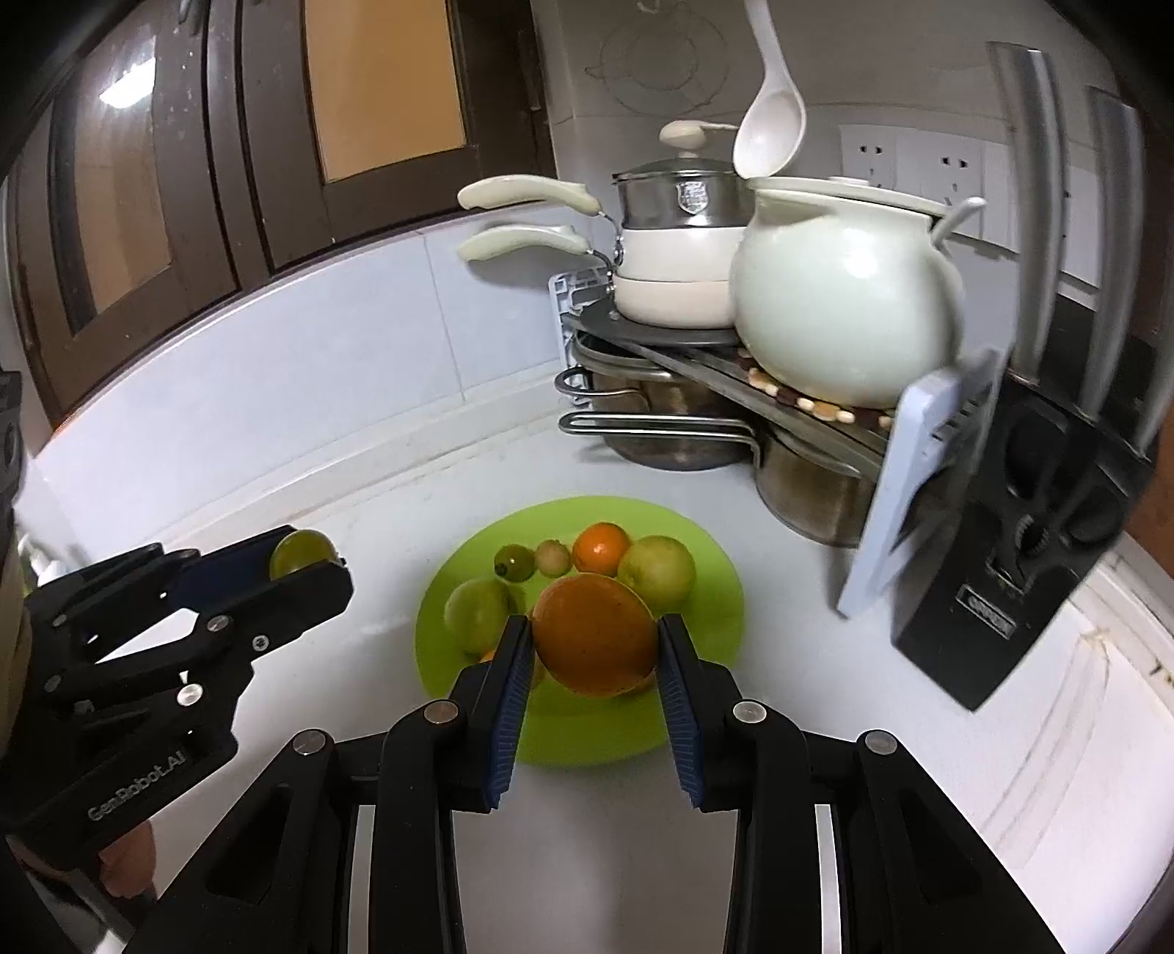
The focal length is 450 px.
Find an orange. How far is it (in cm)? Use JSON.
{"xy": [593, 627], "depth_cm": 10.6}
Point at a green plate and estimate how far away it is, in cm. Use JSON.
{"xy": [564, 730], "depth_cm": 23.0}
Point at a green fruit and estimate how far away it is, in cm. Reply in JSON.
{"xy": [303, 548], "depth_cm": 13.1}
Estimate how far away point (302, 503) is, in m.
0.444
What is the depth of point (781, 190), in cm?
17.3
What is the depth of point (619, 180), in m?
0.324
